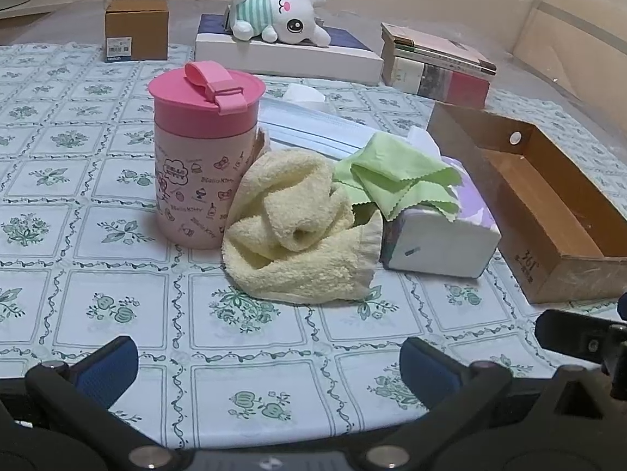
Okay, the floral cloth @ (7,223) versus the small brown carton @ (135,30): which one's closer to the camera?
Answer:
floral cloth
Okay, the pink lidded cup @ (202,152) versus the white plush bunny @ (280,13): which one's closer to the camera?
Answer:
pink lidded cup
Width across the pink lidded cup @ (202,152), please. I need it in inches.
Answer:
3.5
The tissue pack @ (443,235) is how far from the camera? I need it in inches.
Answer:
12.8
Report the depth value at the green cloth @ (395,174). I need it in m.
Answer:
0.335
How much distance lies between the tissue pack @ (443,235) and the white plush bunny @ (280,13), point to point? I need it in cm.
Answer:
53.2
